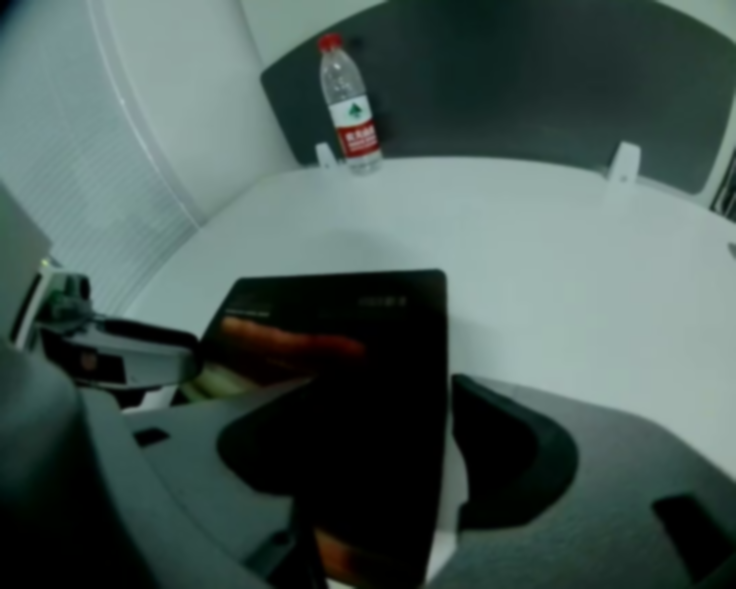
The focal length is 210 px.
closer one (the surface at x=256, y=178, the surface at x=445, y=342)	The surface at x=445, y=342
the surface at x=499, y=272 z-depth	5.3 inches
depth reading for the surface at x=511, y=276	5.1 inches
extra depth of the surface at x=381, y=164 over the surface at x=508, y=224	6.1 inches
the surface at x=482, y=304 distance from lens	5.0 inches
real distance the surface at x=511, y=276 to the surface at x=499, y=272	0.4 inches
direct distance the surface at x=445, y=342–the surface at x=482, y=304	1.5 inches
